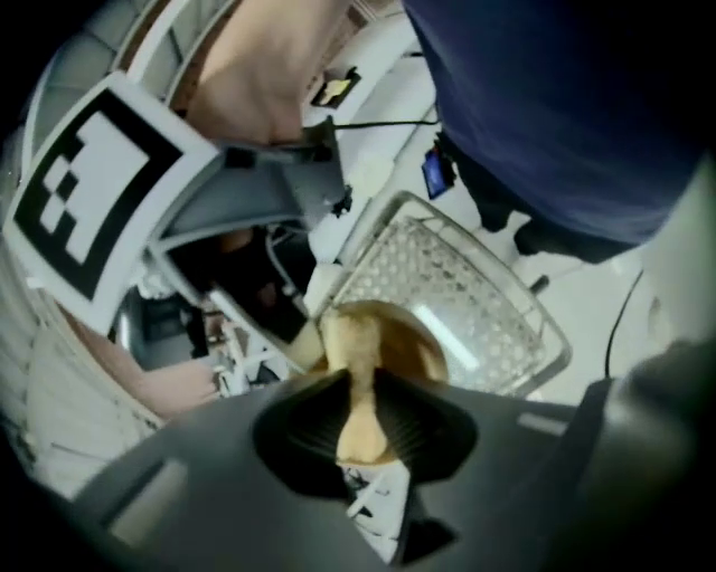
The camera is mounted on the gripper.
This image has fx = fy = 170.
Input: Give the depth of the surface at 499,301 relative to the camera. Give it in metres.
Output: 0.308 meters
Input: How far back from the lens is the surface at 407,283 (metres)?
Output: 0.432 meters
Input: Depth estimate for the surface at 431,210, please. Give it in metres.
Output: 0.387 meters
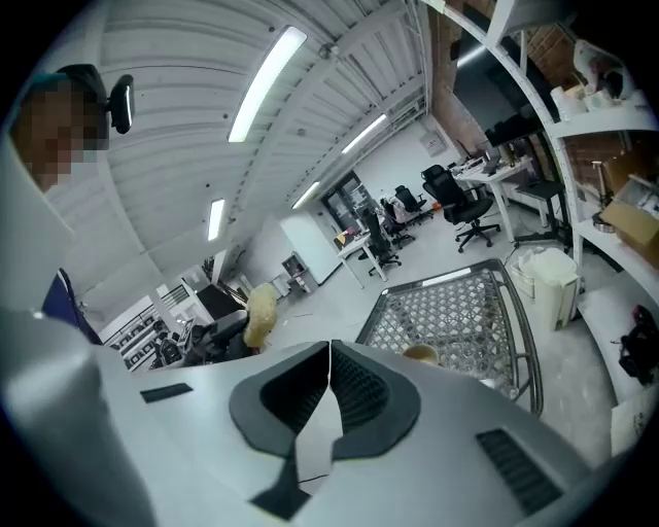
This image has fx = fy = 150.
Input: Give the depth of the bowl near 420,354 relative to the camera. Give it in metres.
Output: 0.376 meters
Input: How far back from the lens is the surface at 249,267 (metres)?
Output: 5.773 meters
Input: Depth estimate for the surface at 434,209, please. Give it in metres.
Output: 3.930 meters
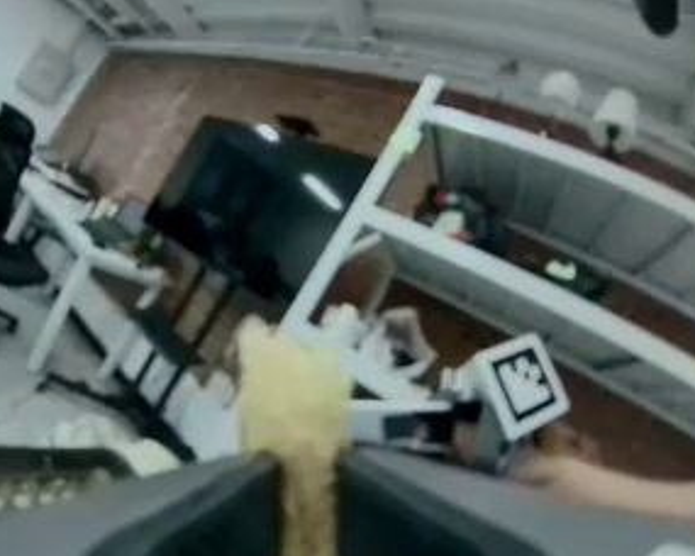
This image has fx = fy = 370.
Input: Give the depth of the surface at 645,310 relative to the camera. Give it in metres.
Output: 1.325 meters
Input: How far back from the lens is the surface at 213,223 (metres)?
Output: 1.551 meters
Input: Depth estimate for the surface at 81,1, please. Give it in metres.
Output: 2.737 meters
